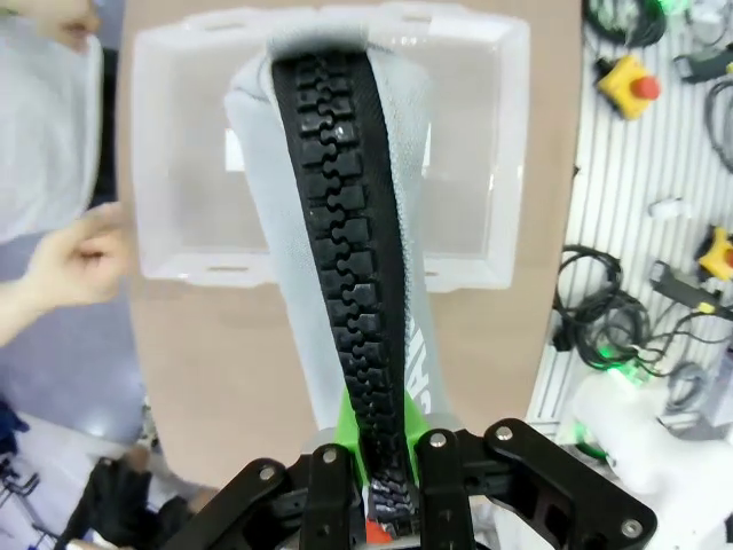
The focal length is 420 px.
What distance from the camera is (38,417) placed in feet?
5.258

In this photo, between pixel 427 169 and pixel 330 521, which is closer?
pixel 330 521

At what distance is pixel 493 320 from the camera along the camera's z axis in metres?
0.533

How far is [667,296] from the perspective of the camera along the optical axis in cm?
59.1

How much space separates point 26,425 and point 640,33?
2772 millimetres

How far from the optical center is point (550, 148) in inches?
18.47

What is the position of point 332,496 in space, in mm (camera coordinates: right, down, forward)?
(-7, 54, 96)

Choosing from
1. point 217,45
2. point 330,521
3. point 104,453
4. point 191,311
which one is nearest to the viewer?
point 330,521

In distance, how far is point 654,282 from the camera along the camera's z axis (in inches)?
23.60

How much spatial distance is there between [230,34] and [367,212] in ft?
1.423

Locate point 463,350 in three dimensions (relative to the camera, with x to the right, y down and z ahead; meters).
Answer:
(0.142, 0.090, 0.550)

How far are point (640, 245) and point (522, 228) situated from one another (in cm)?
30.2

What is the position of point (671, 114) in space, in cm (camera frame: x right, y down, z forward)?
(54.1, -29.4, 52.8)

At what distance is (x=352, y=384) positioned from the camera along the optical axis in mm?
119

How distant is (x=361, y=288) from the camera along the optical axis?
0.346ft

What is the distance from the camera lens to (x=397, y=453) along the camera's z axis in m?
0.123

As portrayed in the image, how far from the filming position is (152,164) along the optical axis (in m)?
0.455

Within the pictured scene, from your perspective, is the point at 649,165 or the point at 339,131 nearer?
the point at 339,131

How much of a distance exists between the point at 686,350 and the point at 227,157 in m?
0.899

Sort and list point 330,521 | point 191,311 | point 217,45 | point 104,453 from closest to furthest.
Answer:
1. point 330,521
2. point 217,45
3. point 191,311
4. point 104,453

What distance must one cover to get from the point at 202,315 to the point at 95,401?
1483mm

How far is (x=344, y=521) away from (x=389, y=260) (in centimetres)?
6.6

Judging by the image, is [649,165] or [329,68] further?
[649,165]
